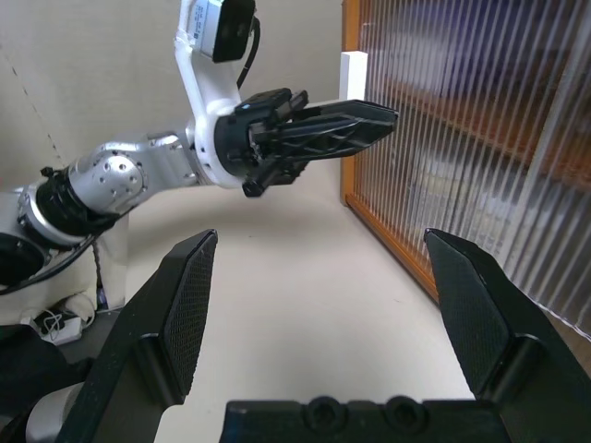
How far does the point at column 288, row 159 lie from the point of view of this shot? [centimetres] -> 22.9
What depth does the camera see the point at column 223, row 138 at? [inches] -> 9.7
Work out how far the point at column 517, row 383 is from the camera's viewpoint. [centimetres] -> 6.9
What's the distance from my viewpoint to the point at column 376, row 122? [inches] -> 8.2
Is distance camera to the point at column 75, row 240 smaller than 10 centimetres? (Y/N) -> N
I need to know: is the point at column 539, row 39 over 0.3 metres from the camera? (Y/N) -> N
